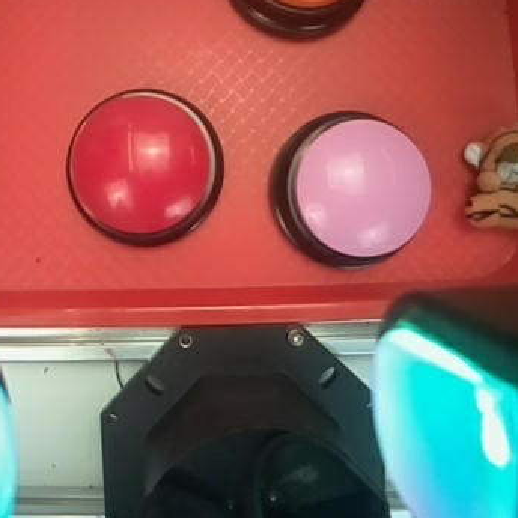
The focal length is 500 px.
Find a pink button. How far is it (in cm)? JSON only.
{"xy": [356, 188], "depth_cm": 25.3}
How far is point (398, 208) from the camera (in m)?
0.253
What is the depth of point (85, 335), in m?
0.281
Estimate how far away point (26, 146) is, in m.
0.285
